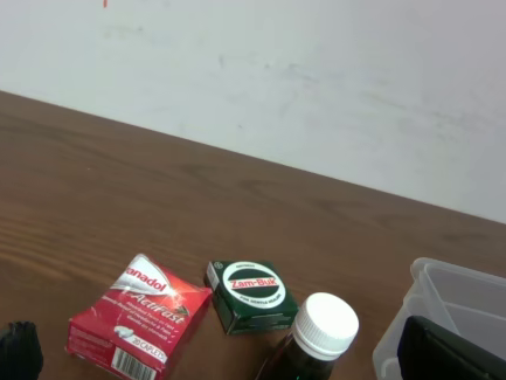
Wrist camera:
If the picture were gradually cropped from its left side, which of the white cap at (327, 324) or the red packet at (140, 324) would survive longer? the white cap
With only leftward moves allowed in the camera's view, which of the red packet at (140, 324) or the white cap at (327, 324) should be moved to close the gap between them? the white cap
